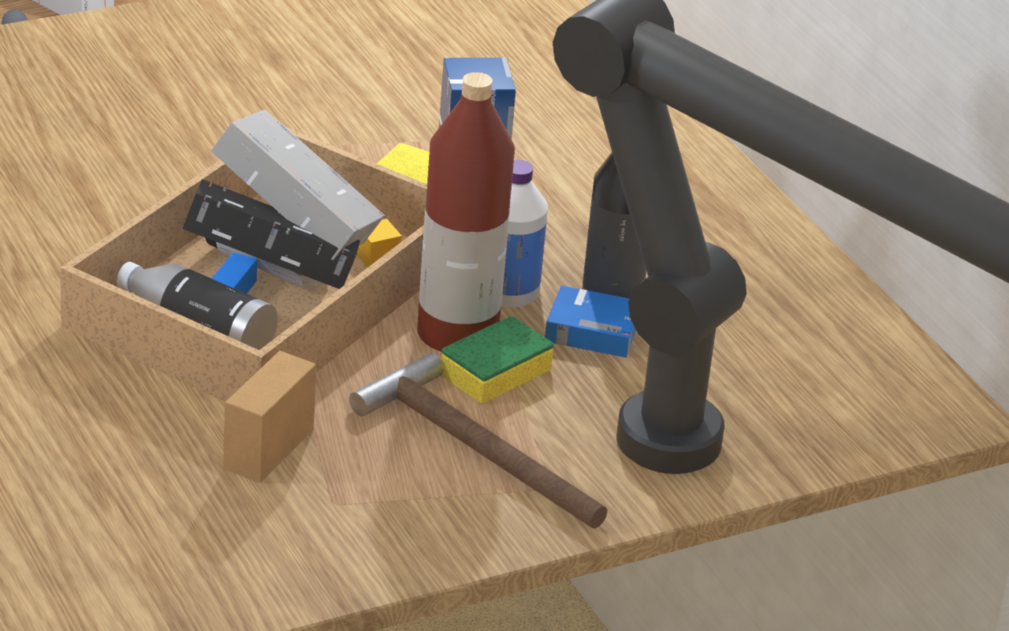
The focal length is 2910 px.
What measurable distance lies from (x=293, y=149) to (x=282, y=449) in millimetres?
382

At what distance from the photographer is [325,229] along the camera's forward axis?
3076mm

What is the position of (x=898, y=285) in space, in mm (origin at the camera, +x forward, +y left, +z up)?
(3225, -436, 33)

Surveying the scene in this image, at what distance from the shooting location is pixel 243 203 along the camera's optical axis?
3.082 m

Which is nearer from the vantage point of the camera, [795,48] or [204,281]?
[204,281]

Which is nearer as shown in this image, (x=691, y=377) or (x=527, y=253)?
(x=691, y=377)

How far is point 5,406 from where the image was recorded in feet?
9.711

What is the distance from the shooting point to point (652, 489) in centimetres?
292.5

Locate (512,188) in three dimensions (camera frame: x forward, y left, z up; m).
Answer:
(3.112, -0.009, 0.136)

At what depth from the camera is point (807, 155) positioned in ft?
8.742

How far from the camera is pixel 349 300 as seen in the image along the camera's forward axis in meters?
3.053

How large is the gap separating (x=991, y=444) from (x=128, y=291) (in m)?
0.923

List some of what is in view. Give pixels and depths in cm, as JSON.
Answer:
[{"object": "box", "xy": [590, 322], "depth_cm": 311.3}]

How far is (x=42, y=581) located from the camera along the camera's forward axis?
2739 mm

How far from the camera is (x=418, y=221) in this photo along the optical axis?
324.7 centimetres

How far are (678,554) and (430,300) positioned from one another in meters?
0.905

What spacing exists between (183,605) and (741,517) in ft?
1.875

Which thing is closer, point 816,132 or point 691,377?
point 816,132
